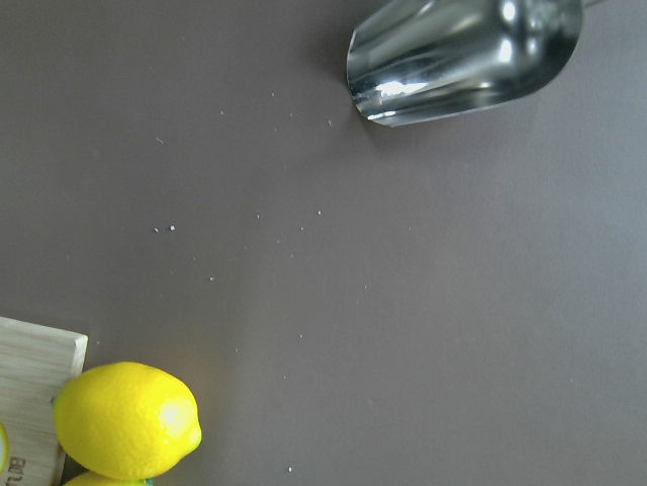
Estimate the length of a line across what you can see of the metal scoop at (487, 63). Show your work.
Actual size ≈ 13.9 cm
Edges: (347, 63), (565, 63)
Size in pixels = 565 − 347 = 218 px
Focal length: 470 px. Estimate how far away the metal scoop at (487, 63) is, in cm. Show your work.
Distance = focal length × actual size / size in pixels = 470 × 13.9 / 218 = 30.0 cm
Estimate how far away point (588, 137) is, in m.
0.342
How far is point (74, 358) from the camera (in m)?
0.317
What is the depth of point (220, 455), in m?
0.335
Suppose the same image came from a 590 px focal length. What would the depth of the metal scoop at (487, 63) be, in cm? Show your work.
Distance = focal length × actual size / size in pixels = 590 × 13.9 / 218 = 37.6 cm
